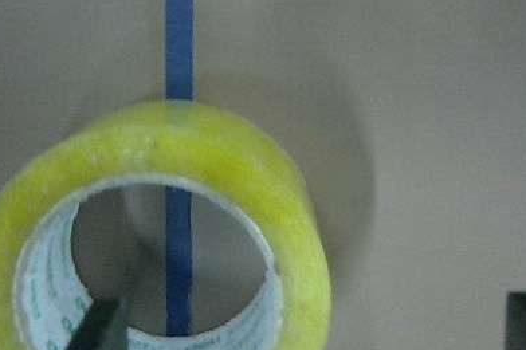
<question>Tell me how far the end effector's fingertips are from the tape located at column 26, row 295. [centimeters]</question>
<answer>The tape located at column 26, row 295 lies roughly 9.2cm from the fingertips.</answer>
